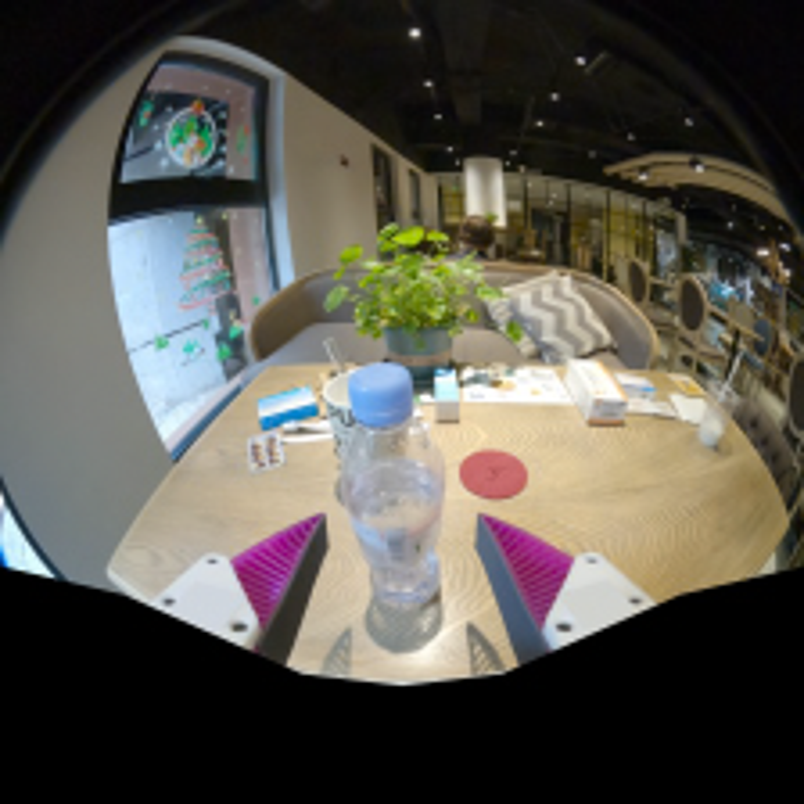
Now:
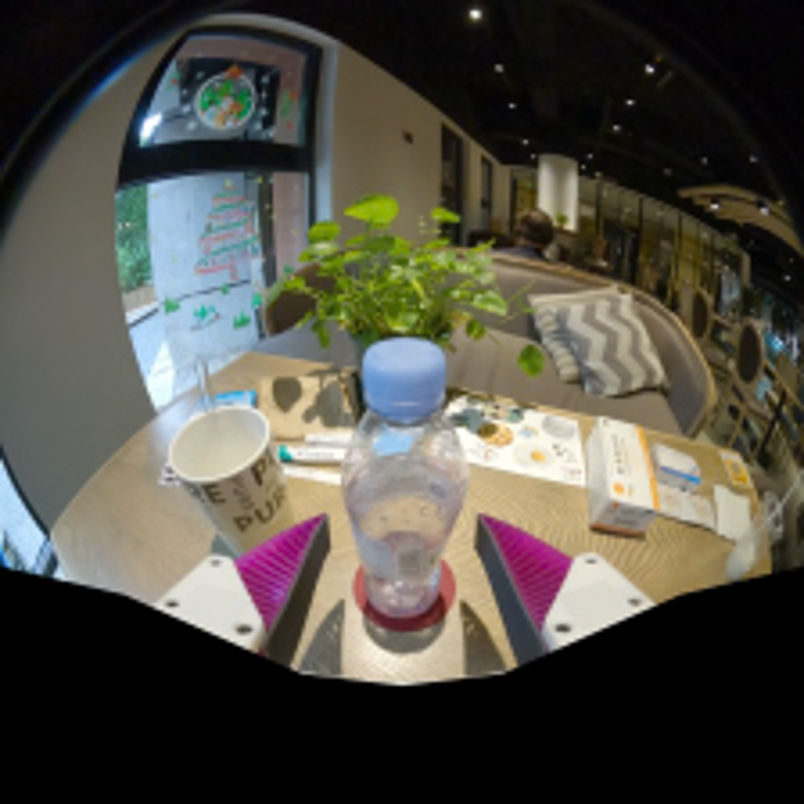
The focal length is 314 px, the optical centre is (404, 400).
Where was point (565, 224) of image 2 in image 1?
[495, 221]
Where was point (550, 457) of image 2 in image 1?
[544, 392]
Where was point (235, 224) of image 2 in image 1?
[207, 260]
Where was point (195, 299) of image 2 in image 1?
[182, 335]
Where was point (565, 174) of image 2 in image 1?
[490, 173]
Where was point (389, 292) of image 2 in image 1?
[418, 295]
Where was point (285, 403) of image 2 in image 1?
hidden
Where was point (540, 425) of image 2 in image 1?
[529, 375]
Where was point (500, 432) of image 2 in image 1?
[505, 383]
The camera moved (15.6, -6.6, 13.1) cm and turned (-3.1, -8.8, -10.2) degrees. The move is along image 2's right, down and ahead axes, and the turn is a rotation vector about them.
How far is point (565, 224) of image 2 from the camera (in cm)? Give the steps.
In image 1: (495, 221)
Lens distortion: too large to triangulate
Depth ~ 375.2 cm
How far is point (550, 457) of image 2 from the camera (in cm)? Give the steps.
In image 1: (544, 392)
Lens distortion: too large to triangulate
Depth ~ 38.1 cm
